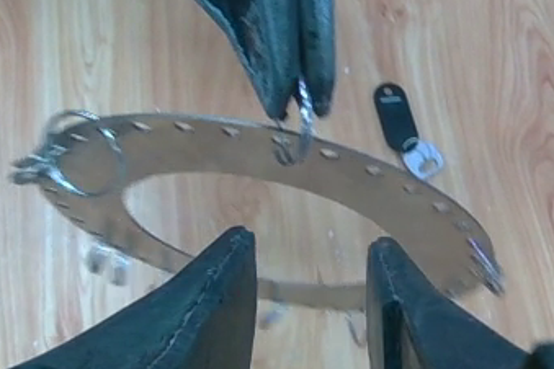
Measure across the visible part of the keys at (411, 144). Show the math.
True size ≈ 6.5 cm
Edge pixels: (378, 87), (430, 176)
Size in pixels = √((430 − 378)² + (176 − 87)²) = 103 px
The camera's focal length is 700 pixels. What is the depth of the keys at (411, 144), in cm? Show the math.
Distance from the camera = focal length × true size / size in pixels = 700 × 6.5 / 103 = 44.2 cm
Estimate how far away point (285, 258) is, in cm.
40.0
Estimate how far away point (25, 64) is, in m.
0.409
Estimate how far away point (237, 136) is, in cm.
15.1
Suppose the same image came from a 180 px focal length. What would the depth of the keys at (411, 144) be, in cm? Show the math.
Distance from the camera = focal length × true size / size in pixels = 180 × 6.5 / 103 = 11.4 cm
